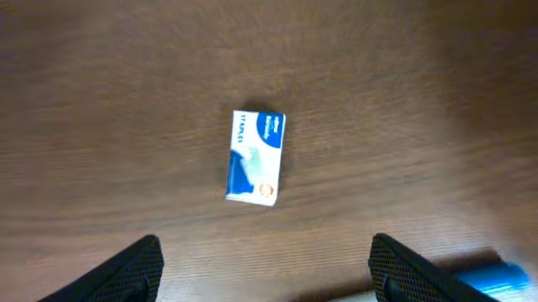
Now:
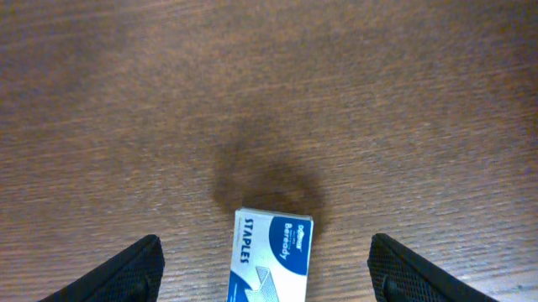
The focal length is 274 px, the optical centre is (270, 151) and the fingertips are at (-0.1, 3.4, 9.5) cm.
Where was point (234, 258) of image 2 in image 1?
[233, 140]
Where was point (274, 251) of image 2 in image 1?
[259, 134]
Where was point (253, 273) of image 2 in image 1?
[246, 150]
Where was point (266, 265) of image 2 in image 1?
[254, 145]
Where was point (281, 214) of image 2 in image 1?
[264, 112]
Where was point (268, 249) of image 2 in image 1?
[255, 133]
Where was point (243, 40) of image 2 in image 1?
out of view
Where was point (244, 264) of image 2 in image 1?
[239, 143]
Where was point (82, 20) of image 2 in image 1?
out of view
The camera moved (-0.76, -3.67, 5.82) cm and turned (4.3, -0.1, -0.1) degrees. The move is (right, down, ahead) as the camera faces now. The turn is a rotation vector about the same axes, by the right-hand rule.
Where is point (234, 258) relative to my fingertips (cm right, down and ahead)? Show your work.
In image 1: (233, 140)
Lens distortion: small
With the camera's turn undone = (233, 140) rotated by (-4.3, 0.1, 0.1) degrees = (233, 161)
Parallax in y = 161 − 258 = -97 px
Pixels from centre = 161 − 151 = 10 px
Depth = (focal length × move down − pixels from centre × move ahead) / parallax = (274 × (-3.67) − 10 × 5.82) / (-97) = (-1005.58 − 58.2) / (-97) = -1063.78 / (-97) = 11.0 cm
Right of the camera = (x − centre x) × depth / focal length = (234 − 270) × 11.0 / 274 = -1.4 cm
Down from the camera = (y − centre y) × depth / focal length = (258 − 151) × 11.0 / 274 = 4.3 cm
From the fingertips = (right, down, depth) − fingertips = (-1.4, 4.3, 11.0) − (-0.1, 3.4, 9.5) = (-1.3, 0.9, 1.5) cm
Between the fingers? maybe
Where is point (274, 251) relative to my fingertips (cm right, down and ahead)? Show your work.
In image 1: (259, 134)
Lens distortion: small
With the camera's turn undone = (259, 134) rotated by (-4.3, 0.1, 0.1) degrees = (260, 155)
Parallax in y = 155 − 251 = -96 px
Pixels from centre = 155 − 151 = 4 px
Depth = (focal length × move down − pixels from centre × move ahead) / parallax = (274 × (-3.67) − 4 × 5.82) / (-96) = (-1005.58 − 23.28) / (-96) = -1028.86 / (-96) = 10.7 cm
Right of the camera = (x − centre x) × depth / focal length = (274 − 270) × 10.7 / 274 = 0.2 cm
Down from the camera = (y − centre y) × depth / focal length = (251 − 151) × 10.7 / 274 = 3.9 cm
From the fingertips = (right, down, depth) − fingertips = (0.2, 3.9, 10.7) − (-0.1, 3.4, 9.5) = (0.3, 0.5, 1.2) cm
Between the fingers? maybe
